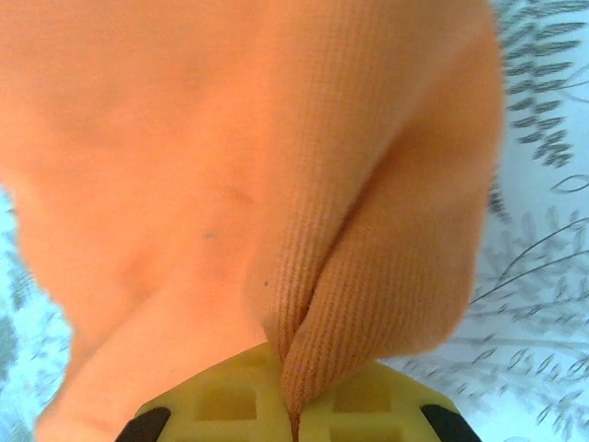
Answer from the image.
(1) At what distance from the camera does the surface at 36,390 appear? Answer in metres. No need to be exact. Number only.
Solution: 0.40
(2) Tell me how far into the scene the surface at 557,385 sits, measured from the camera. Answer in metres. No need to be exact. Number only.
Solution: 0.12
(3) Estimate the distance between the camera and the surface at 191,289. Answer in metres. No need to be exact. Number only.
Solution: 0.19
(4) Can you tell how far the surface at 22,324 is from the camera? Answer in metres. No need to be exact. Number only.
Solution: 0.40
